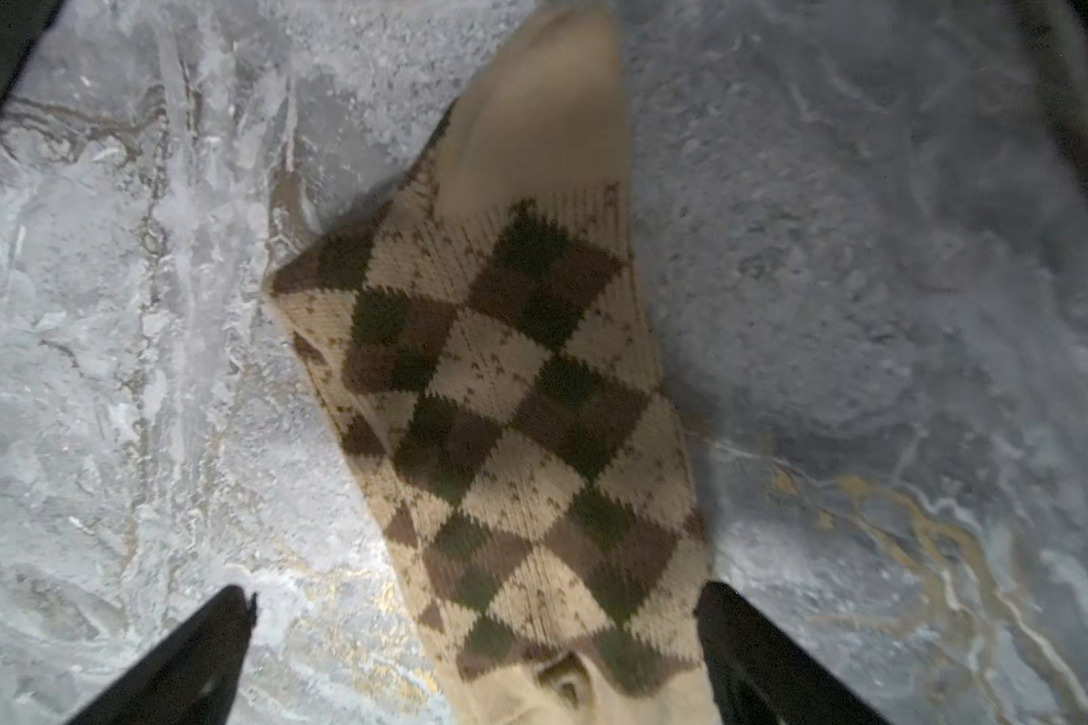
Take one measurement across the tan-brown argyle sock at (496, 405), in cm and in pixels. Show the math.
Real size ~ 8.4 cm
Edge pixels: (338, 434), (660, 377)
Size in pixels = sqrt((660 - 338)**2 + (434 - 377)**2) = 327 px
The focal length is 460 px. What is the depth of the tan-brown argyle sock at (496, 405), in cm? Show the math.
Depth = focal length * real size / size in pixels = 460 * 8.4 / 327 = 11.8 cm
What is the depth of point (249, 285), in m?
0.136
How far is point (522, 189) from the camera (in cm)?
10.1
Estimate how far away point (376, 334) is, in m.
0.112
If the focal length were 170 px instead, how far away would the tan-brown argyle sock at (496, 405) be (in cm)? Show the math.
Depth = focal length * real size / size in pixels = 170 * 8.4 / 327 = 4.4 cm
